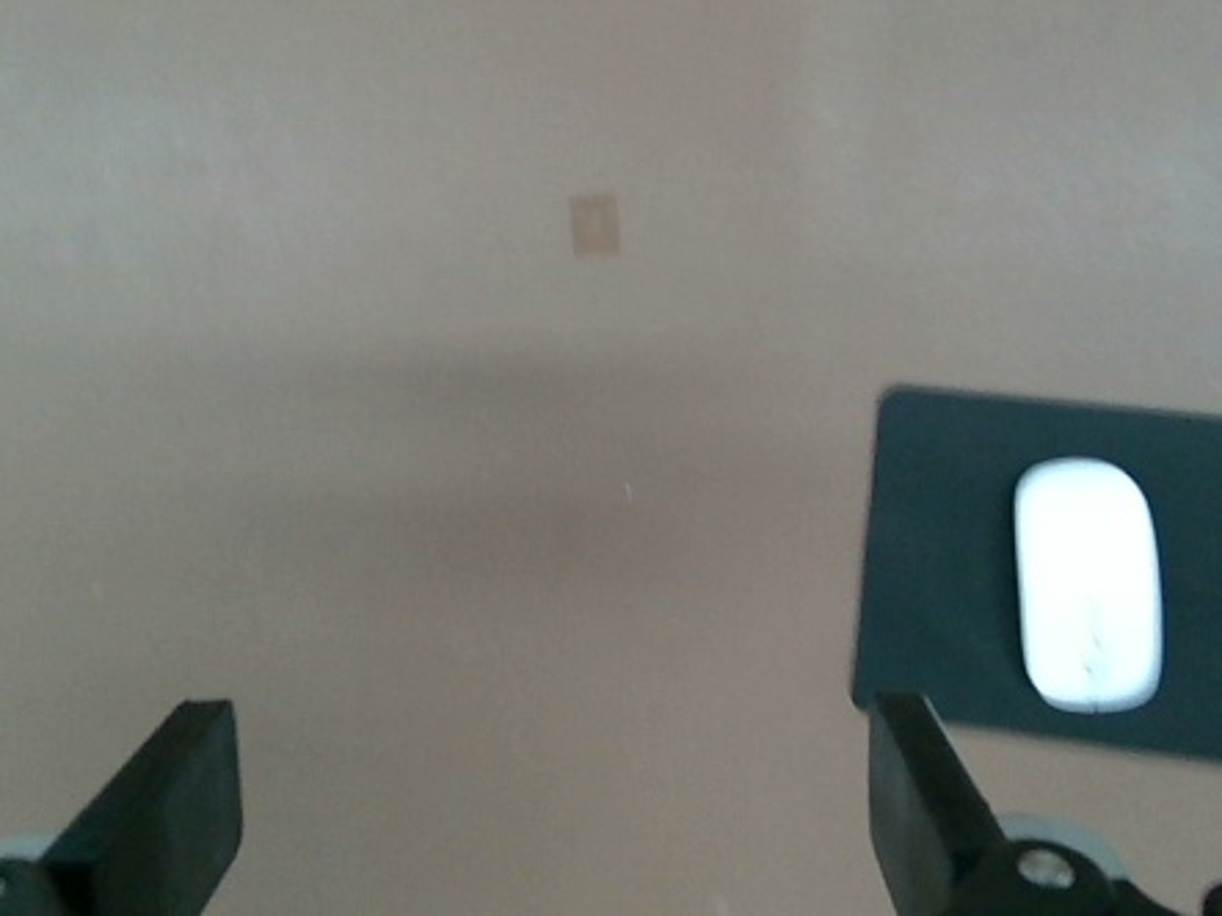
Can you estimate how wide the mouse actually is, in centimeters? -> 6.3
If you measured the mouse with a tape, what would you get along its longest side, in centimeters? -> 12.3
